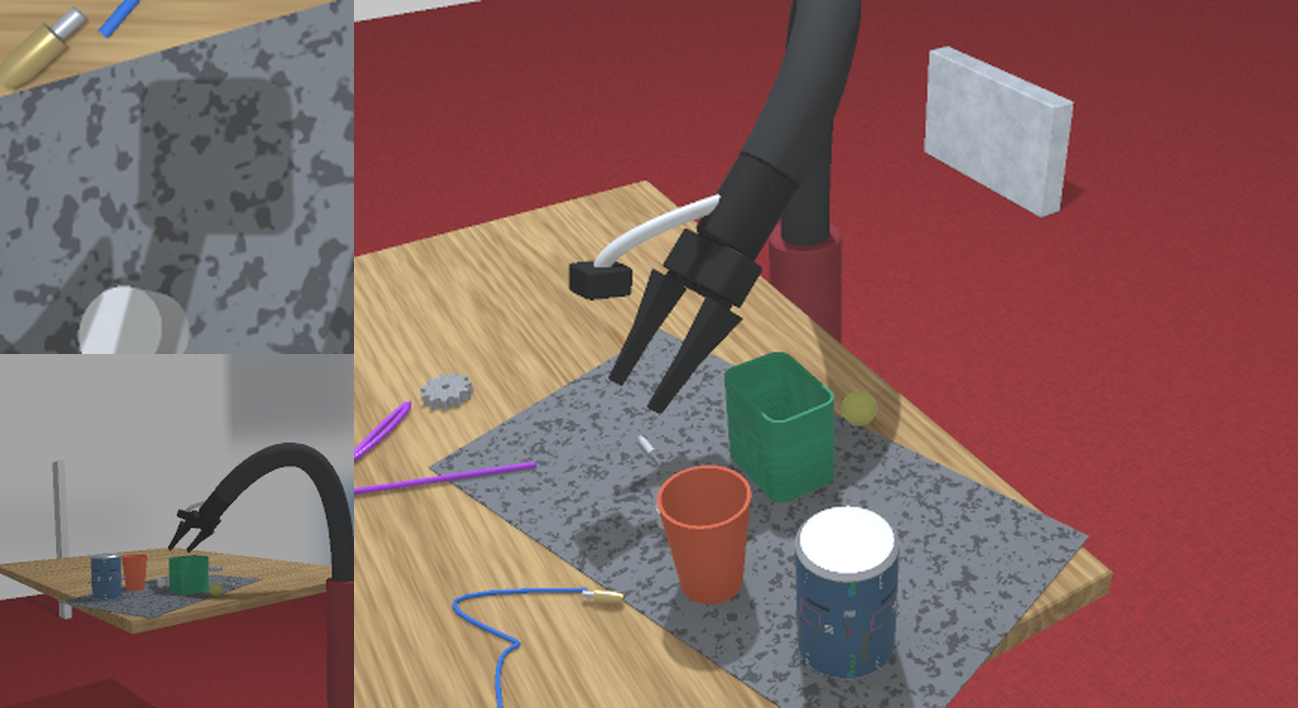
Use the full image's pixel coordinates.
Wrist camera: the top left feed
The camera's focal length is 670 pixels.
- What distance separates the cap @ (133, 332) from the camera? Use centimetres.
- Around 18.1 centimetres.
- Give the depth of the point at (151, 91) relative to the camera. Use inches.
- Around 8.7 inches.
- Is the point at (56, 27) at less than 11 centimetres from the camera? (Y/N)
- N.
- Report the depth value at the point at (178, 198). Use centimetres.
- Around 20.7 centimetres.
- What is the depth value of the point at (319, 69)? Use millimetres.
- Around 199 millimetres.
